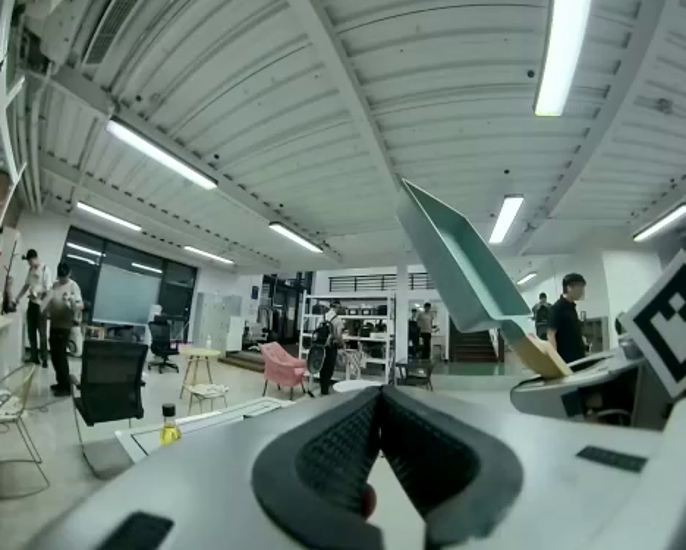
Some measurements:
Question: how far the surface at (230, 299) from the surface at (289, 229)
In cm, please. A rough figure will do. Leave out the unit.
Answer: 364

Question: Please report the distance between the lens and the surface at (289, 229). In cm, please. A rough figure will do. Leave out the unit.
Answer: 321

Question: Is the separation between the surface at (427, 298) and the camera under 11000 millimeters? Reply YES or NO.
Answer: YES

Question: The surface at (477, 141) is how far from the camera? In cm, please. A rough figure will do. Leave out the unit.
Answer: 166

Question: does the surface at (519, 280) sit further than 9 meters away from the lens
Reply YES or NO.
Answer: NO

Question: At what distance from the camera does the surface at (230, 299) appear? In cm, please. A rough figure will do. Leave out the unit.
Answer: 576

